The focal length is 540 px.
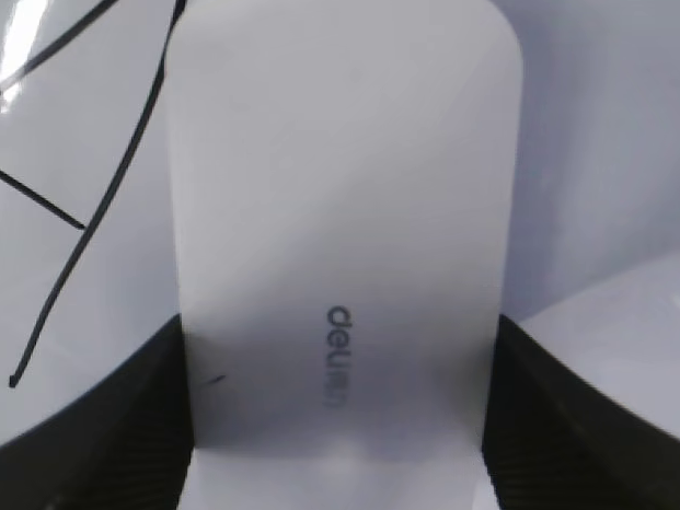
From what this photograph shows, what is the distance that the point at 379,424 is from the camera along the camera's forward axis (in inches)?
4.26

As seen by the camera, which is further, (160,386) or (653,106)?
(653,106)

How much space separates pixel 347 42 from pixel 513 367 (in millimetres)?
62

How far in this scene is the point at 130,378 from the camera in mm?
90

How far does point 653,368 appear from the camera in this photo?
0.465ft

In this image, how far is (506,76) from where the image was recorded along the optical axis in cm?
8.7

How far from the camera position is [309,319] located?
0.100 m

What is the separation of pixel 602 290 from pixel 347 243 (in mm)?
77

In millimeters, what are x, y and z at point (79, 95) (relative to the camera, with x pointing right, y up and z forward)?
(-64, 39, 133)

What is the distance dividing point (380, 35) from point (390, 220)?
0.030m

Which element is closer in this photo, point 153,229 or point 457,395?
point 457,395

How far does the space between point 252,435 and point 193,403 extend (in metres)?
0.013

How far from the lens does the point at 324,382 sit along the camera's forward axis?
10.5cm

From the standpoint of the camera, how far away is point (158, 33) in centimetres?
12.5

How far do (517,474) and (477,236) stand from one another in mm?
42

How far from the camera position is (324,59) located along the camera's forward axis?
0.280ft

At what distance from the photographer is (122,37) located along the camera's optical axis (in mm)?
126

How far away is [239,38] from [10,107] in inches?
3.34

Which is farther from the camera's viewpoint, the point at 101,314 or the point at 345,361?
the point at 101,314

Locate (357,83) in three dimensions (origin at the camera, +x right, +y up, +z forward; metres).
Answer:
(0.003, 0.028, 0.087)

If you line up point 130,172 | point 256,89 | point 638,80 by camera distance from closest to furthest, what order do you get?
point 256,89 → point 638,80 → point 130,172

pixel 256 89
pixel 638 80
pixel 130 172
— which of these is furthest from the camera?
pixel 130 172

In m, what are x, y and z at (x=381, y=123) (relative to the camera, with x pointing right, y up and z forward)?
(0.007, 0.022, 0.088)
